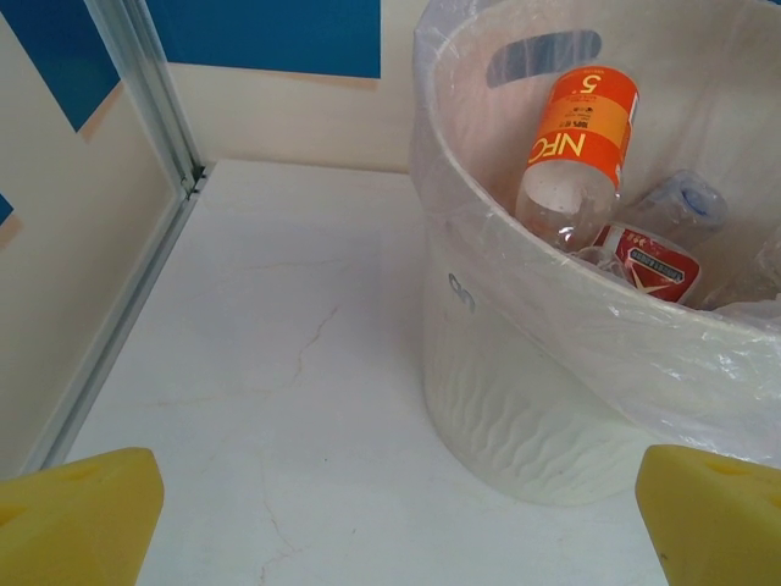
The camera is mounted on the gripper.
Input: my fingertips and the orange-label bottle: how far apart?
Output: 10.9 in
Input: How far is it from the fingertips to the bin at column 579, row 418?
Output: 6.5 in
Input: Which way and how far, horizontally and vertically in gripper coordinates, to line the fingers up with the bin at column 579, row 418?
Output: right 3.5 in and down 3.3 in
